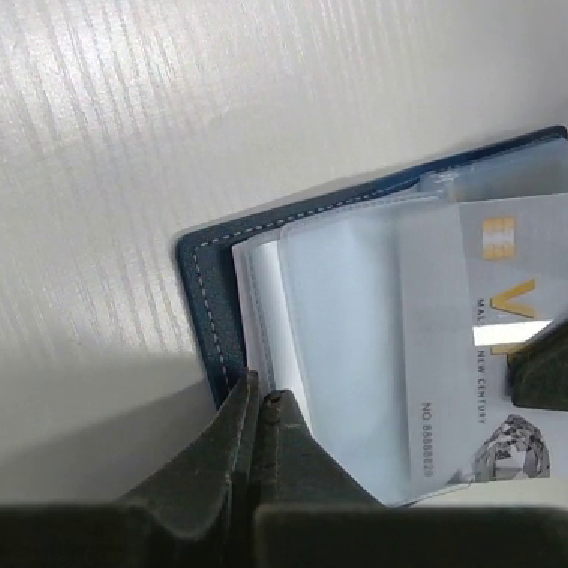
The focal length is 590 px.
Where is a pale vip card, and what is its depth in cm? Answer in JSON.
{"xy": [529, 248], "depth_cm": 15.8}
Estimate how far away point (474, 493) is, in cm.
22.2
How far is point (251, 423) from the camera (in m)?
0.113
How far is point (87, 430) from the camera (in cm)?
13.2
